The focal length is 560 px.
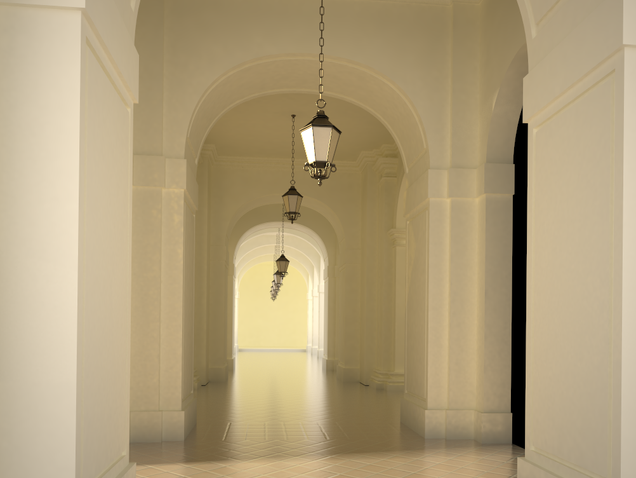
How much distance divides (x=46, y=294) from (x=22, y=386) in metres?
0.58

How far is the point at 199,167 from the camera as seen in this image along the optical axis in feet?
52.0

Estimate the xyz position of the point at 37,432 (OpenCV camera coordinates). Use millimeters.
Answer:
(-1726, 1180, 3288)

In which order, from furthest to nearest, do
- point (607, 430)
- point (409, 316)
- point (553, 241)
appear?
point (409, 316) → point (553, 241) → point (607, 430)

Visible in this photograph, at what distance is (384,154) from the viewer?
15.8m

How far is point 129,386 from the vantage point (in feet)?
15.4

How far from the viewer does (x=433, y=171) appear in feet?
28.0

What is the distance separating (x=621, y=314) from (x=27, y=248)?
3915mm

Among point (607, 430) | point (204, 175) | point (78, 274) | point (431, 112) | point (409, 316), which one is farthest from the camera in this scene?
point (204, 175)

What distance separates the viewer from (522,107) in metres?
8.13

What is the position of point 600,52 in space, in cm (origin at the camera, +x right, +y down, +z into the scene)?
(205, -134, 430)

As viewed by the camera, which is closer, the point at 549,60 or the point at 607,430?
the point at 607,430

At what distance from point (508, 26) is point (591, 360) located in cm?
525

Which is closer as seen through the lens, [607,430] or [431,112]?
[607,430]

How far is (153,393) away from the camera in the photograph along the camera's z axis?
7554 millimetres

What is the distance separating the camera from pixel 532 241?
517cm

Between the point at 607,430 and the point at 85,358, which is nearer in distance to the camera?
the point at 85,358

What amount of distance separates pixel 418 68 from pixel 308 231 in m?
13.6

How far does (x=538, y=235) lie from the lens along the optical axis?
16.6 ft

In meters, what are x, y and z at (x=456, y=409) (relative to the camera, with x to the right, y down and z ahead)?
(2.04, 2.50, 7.93)

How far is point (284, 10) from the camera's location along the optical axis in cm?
870

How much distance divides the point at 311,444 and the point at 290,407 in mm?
3570

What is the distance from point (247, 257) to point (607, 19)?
3051 cm
